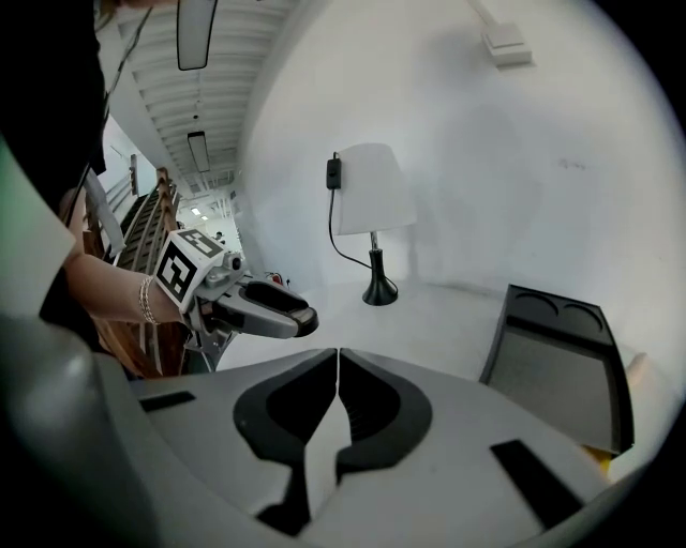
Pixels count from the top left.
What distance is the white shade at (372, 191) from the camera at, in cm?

It's roughly 27.5 centimetres from the lens.

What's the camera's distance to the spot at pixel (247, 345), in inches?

13.3 inches, roughly.

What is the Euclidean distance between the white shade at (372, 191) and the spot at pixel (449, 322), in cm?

Roughly 30.9 centimetres in a straight line.

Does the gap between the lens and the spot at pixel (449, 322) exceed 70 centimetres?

no

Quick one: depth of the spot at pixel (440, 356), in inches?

Around 9.0 inches.

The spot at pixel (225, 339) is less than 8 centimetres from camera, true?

no

